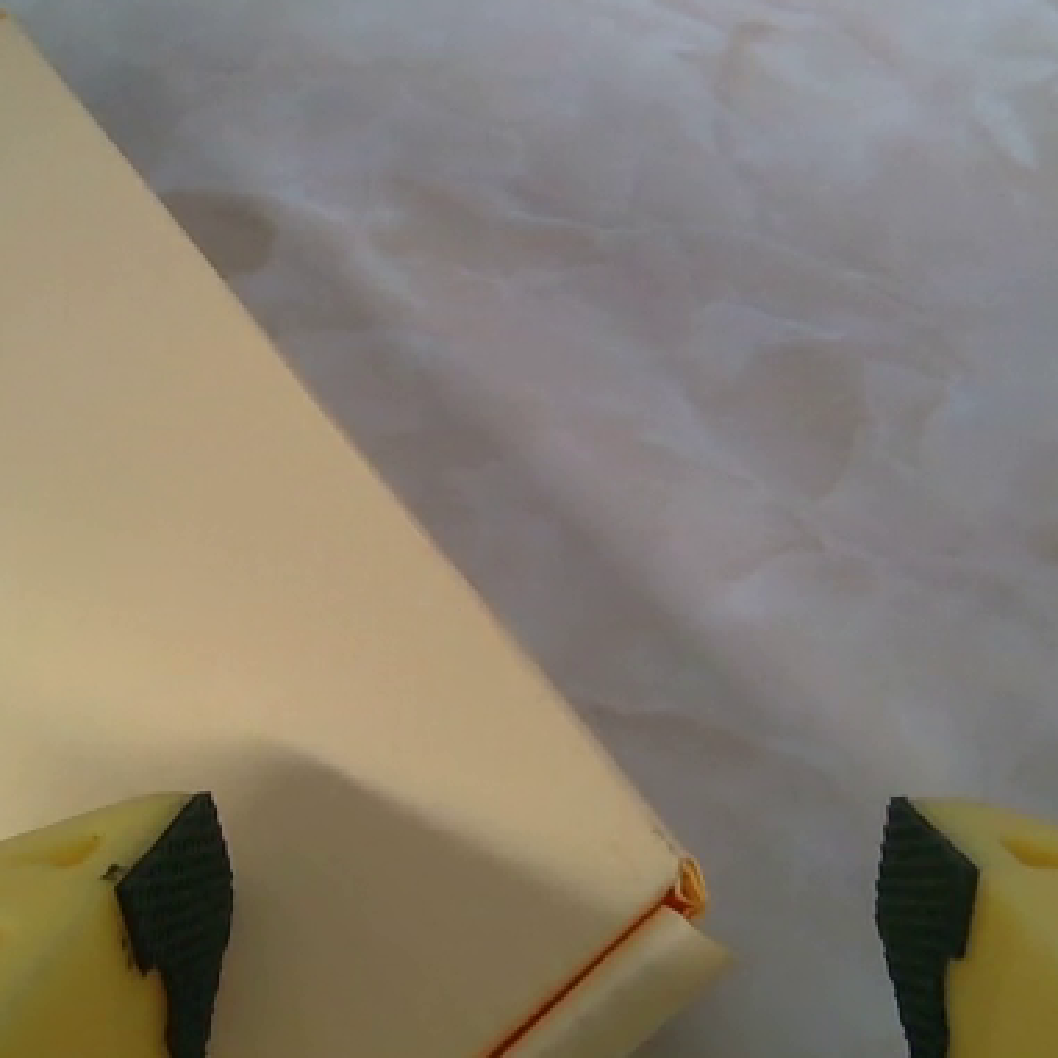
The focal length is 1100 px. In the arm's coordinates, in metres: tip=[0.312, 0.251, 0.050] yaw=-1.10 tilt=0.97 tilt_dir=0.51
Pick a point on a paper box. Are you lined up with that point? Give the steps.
Paper box: pixel (29, 553)
Where the gripper would land if lowered vertically: (559, 860)
Offset right in the image ≈ -0.054 m
Offset up in the image ≈ 0.030 m
Image right, in the arm's axes = (cos(yaw), sin(yaw)) = (cos(-1.10), sin(-1.10)) = (0.454, -0.891)
Image up, in the arm's axes = (-sin(yaw), cos(yaw)) = (0.891, 0.454)
Move = offset right × image right + offset up × image up = -0.054 × (0.454, -0.891) + 0.030 × (0.891, 0.454) = (0.002, 0.062) m
Goal = tip + move = (0.312, 0.251) + (0.002, 0.062) = (0.314, 0.313) m
Distance to move = √(0.002² + 0.062²) = 0.062 m
Lined up (within 0.02 m)? 0.062 ≥ 0.02, so no
